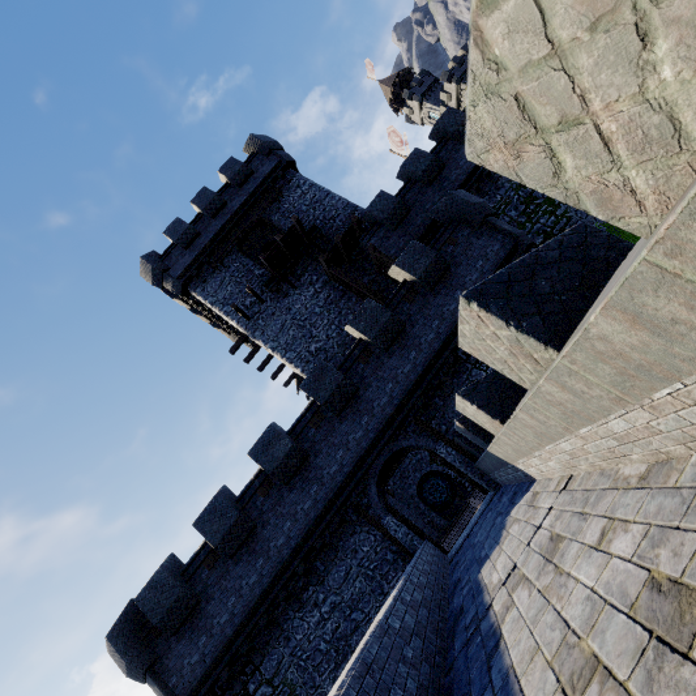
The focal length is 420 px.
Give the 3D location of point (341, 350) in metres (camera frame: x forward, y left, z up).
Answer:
(21.81, 0.27, -0.16)

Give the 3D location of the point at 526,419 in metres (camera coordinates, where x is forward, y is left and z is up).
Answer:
(4.55, -2.02, -0.81)

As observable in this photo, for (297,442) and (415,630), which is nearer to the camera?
(415,630)

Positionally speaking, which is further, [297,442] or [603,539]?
[297,442]

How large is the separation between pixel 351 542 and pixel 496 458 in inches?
304

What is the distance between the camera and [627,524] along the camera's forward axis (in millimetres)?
2938

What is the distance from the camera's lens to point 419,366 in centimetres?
1533

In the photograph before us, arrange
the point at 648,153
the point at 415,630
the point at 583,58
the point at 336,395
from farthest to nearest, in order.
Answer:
the point at 336,395
the point at 415,630
the point at 648,153
the point at 583,58

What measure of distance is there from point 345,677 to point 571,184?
429 cm

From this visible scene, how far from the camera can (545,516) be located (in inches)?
208

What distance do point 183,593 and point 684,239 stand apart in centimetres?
1685

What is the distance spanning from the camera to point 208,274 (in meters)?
25.4

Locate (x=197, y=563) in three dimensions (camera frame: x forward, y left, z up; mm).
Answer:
(14845, 5196, -7545)

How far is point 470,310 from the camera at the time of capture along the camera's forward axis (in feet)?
12.4

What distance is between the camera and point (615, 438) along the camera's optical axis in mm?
3293

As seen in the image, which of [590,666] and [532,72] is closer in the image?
[532,72]

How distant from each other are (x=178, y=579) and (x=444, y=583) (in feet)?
31.9

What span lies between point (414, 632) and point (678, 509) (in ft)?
15.0

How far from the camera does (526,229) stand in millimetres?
19632

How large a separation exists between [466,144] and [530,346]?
205 centimetres

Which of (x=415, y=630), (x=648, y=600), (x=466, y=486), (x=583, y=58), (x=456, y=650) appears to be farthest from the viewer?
(x=466, y=486)

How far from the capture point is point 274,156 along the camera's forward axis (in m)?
26.6

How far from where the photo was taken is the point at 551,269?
3.59 metres
